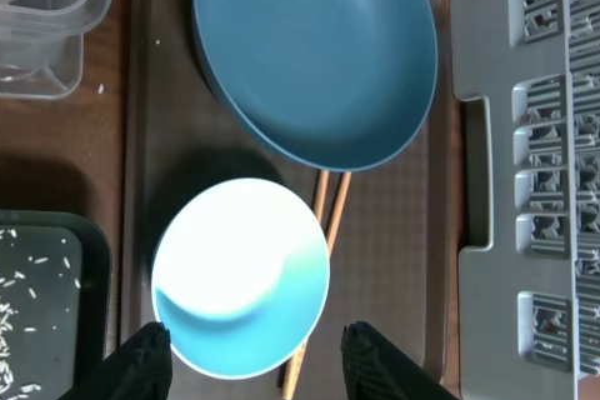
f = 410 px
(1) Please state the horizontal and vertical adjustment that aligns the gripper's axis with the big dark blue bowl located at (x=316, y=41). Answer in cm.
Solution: 5cm right, then 4cm up
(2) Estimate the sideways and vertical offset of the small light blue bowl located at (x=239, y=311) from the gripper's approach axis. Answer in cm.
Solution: 1cm left, then 12cm down
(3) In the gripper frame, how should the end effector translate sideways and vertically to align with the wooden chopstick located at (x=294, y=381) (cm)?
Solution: 3cm right, then 19cm down
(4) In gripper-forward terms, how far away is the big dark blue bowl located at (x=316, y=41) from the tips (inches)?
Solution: about 11in
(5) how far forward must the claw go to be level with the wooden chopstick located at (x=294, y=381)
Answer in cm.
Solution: about 14cm
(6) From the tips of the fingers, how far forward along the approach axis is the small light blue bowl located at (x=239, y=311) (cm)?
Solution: about 15cm
